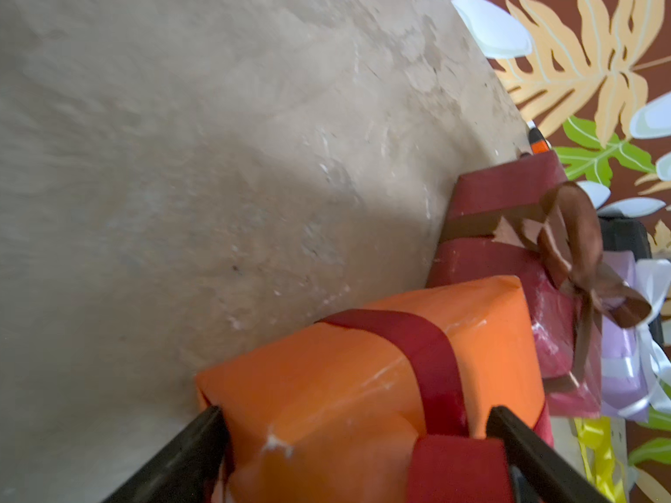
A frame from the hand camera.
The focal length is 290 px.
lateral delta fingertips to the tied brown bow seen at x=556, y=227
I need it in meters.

0.11 m to the right or so.

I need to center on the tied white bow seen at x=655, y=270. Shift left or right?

I'm going with right.

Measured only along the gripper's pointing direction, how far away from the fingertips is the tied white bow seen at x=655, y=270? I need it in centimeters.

Still 23 cm.

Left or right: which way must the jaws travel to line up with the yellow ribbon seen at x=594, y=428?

Pretty sure it's right.

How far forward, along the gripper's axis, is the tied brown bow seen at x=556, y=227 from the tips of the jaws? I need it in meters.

Around 0.09 m to go.

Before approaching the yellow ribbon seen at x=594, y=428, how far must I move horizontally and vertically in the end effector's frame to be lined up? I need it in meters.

It's 0.29 m to the right and 0.25 m down.

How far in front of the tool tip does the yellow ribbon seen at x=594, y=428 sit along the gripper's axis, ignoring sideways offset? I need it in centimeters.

Around 17 cm forward.

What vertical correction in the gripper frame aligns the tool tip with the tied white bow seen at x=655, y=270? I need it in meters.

It's 0.08 m down in the gripper's frame.

